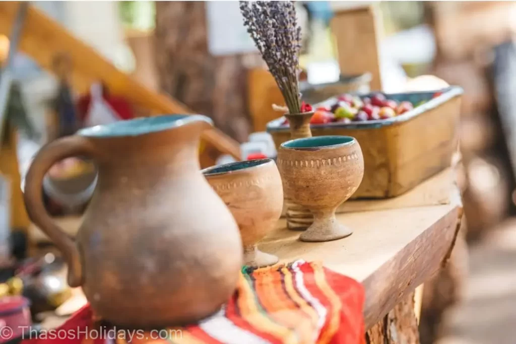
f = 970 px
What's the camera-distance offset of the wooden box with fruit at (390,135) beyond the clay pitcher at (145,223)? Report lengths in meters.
0.49m

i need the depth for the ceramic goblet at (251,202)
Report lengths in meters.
1.16m

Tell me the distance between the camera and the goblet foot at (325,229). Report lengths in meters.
1.29m

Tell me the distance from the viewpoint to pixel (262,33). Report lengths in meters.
1.29m

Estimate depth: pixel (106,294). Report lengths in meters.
1.03m

